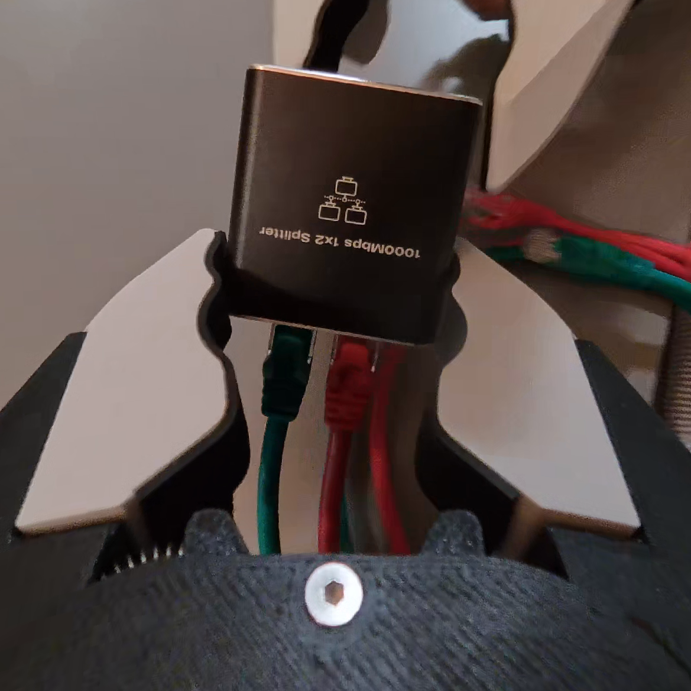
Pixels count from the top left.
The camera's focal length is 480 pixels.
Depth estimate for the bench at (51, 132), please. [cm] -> around 24 cm
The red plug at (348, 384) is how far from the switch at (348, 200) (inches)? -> around 2 in
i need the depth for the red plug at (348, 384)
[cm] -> around 12 cm
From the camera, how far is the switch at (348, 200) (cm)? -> around 10 cm
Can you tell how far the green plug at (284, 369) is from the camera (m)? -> around 0.12 m
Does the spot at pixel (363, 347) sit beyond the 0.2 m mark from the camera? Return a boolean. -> false
